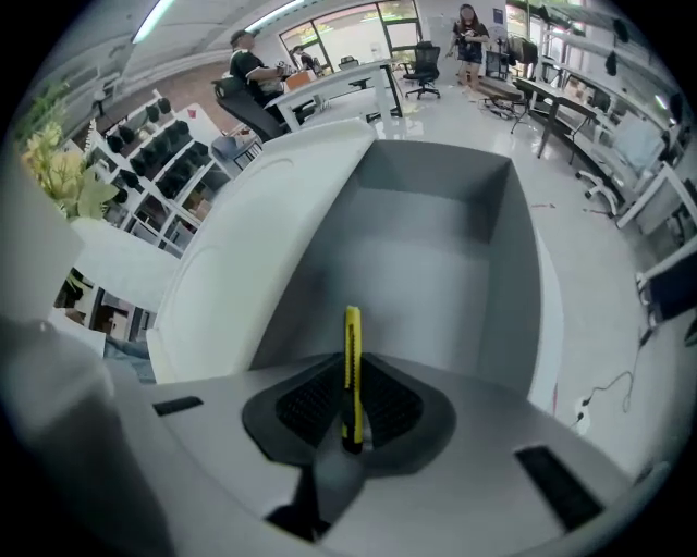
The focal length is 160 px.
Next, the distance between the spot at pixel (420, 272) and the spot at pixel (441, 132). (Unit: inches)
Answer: 87.6
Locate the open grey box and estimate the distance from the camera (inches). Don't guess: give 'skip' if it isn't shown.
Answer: (436, 256), 4.8 inches
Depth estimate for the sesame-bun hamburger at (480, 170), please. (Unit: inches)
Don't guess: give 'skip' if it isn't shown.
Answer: skip
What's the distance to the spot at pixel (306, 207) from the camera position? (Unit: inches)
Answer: 3.5
